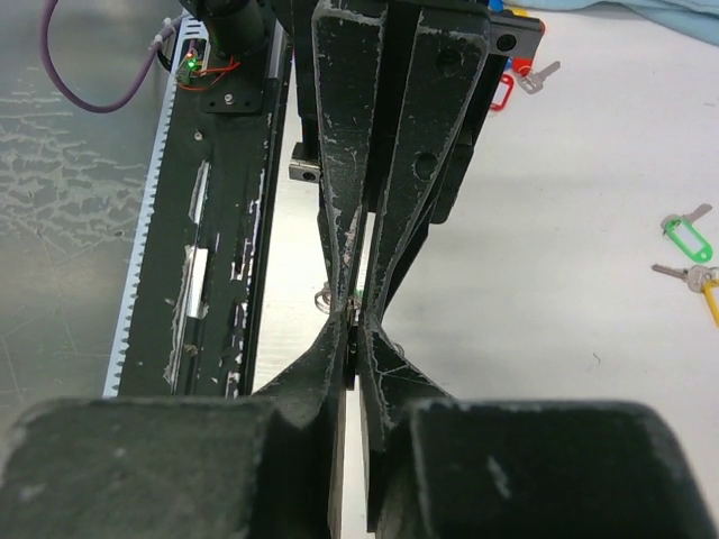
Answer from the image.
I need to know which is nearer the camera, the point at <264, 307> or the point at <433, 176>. point at <433, 176>
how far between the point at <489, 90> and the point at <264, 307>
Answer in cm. 31.4
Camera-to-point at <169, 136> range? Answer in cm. 47.9
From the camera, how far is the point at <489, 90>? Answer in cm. 15.9
